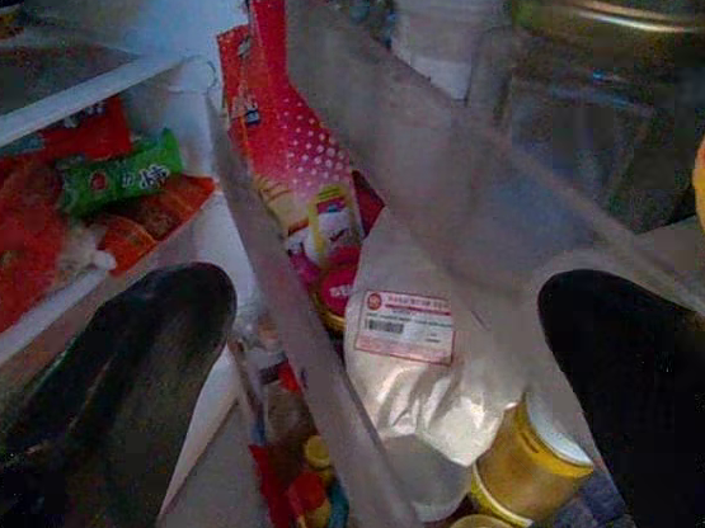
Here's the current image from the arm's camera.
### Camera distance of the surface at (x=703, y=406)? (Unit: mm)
62mm

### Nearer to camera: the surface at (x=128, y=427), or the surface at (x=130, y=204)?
The surface at (x=128, y=427)

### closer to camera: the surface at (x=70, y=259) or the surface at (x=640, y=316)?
The surface at (x=640, y=316)

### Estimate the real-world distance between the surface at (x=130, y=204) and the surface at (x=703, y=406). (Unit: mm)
692mm

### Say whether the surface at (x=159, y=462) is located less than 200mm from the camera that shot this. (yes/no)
Yes

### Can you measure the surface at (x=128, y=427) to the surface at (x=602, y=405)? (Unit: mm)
74mm

